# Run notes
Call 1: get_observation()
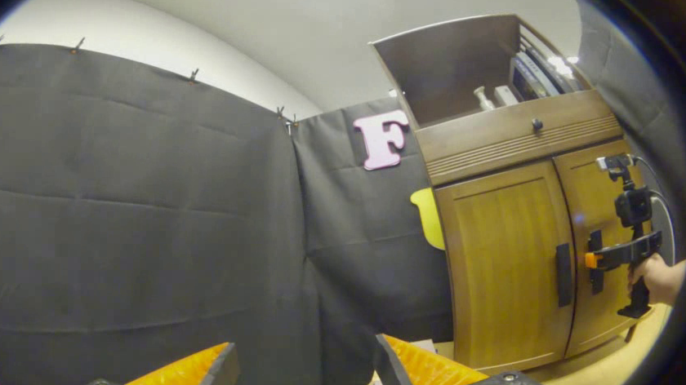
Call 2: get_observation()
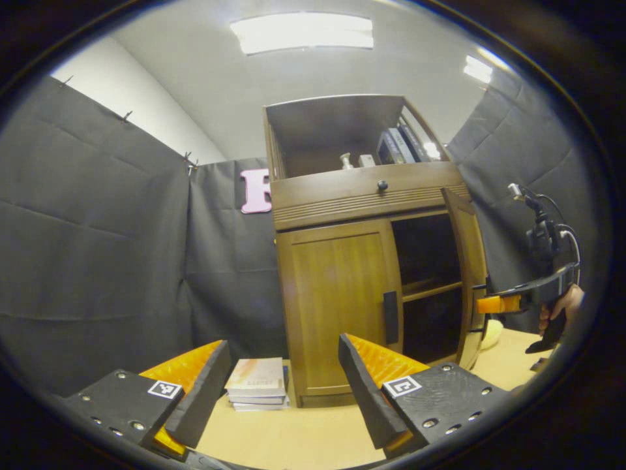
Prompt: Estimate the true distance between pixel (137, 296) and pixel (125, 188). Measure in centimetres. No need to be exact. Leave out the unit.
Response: 63

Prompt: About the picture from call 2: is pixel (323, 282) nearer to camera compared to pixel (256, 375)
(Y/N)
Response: Y.

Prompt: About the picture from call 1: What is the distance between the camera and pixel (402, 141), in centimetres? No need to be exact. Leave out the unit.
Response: 123

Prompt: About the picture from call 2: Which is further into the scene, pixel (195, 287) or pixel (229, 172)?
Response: pixel (229, 172)

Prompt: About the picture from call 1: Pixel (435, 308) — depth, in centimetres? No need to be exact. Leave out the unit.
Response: 99

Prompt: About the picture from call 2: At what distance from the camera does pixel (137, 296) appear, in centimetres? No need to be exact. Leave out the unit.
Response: 68

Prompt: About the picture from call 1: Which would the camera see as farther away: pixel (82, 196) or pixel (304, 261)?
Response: pixel (304, 261)

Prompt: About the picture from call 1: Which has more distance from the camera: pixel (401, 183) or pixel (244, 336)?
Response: pixel (401, 183)

